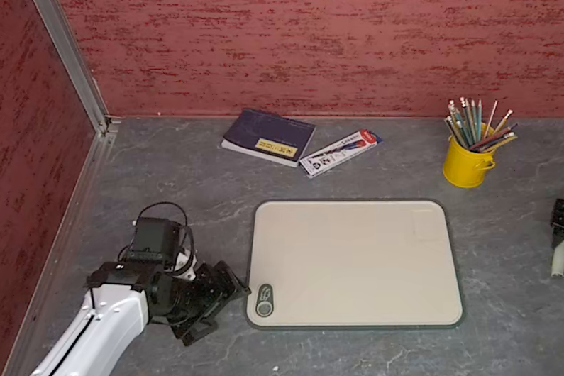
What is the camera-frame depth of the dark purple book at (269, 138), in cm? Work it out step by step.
Opposite edges: (230, 128), (308, 147)
Real span ≈ 18.9 cm
Span in pixels = √((308 − 230)² + (147 − 128)²) = 80 px
Focal length ≈ 510 px
Distance = focal length × real span ÷ span in pixels = 510 × 18.9 ÷ 80 = 120.5 cm
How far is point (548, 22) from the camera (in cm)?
106.2
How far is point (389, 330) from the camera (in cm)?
91.3
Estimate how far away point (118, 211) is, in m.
1.066
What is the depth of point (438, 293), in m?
0.941
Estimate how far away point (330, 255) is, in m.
0.997
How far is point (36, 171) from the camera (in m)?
1.010
